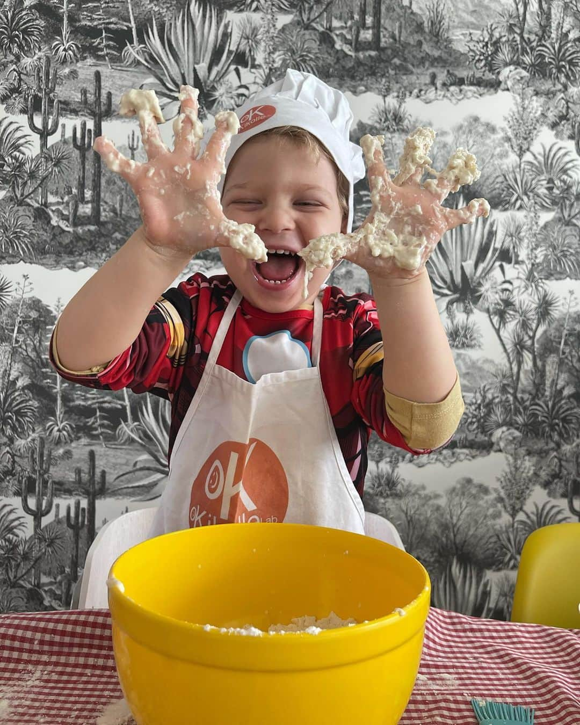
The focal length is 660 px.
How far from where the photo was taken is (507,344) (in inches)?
65.3

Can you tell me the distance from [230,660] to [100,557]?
511mm

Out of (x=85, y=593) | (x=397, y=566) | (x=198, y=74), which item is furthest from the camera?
(x=198, y=74)

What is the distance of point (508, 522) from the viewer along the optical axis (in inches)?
66.4

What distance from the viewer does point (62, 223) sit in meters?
1.56

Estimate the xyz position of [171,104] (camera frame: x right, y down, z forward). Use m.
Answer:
(-0.28, -0.61, 1.57)

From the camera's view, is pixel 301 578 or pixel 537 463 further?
pixel 537 463

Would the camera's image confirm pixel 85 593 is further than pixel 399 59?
No

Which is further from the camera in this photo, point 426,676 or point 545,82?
point 545,82

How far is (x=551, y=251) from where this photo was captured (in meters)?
1.65

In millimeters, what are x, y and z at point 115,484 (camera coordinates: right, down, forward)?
(-425, 297, 1622)

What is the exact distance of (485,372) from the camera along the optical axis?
1659 millimetres

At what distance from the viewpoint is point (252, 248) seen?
526 millimetres

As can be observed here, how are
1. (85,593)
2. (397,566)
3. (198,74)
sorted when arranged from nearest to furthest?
(397,566), (85,593), (198,74)

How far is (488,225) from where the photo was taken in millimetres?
1631

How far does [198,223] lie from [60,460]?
4.05 ft

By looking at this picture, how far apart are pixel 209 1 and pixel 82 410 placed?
1.00 m

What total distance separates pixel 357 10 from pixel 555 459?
1.19 m

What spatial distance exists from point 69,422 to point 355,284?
77 cm

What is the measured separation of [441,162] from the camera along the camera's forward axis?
5.24 ft

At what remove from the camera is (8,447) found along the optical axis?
1.61 meters

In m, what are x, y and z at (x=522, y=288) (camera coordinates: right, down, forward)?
(0.58, -0.18, 1.65)

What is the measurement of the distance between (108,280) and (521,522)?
1409mm
